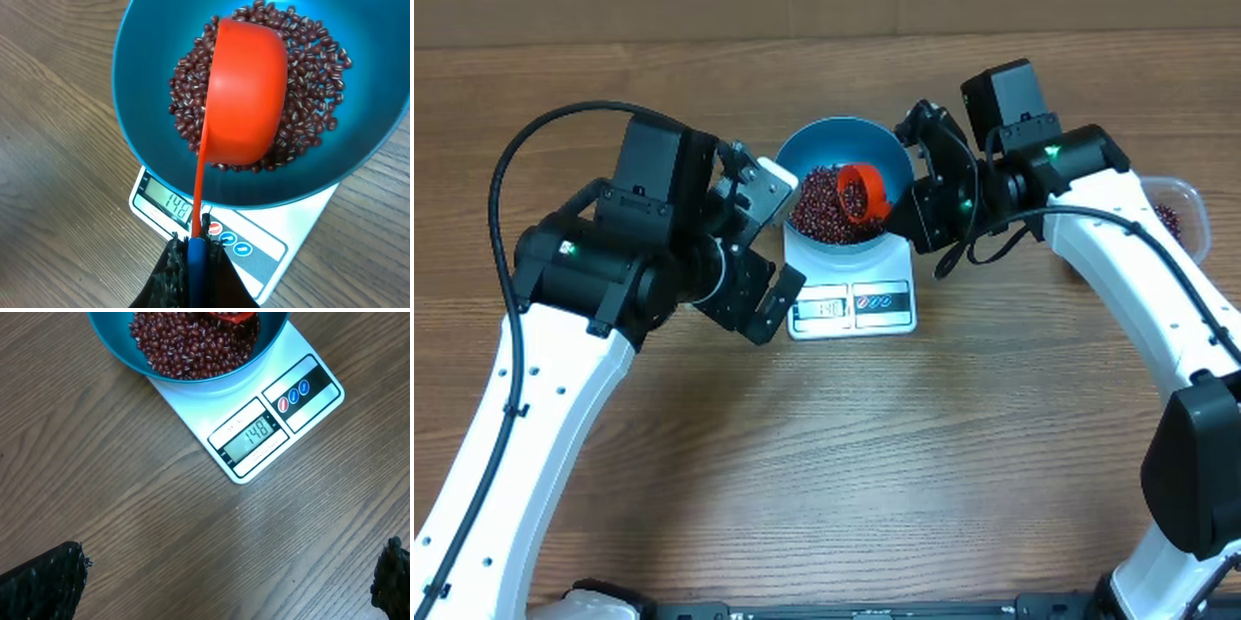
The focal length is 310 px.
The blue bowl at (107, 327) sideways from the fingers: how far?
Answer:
left 105 mm
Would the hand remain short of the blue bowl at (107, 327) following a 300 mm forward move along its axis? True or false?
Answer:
false
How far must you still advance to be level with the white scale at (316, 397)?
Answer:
around 243 mm
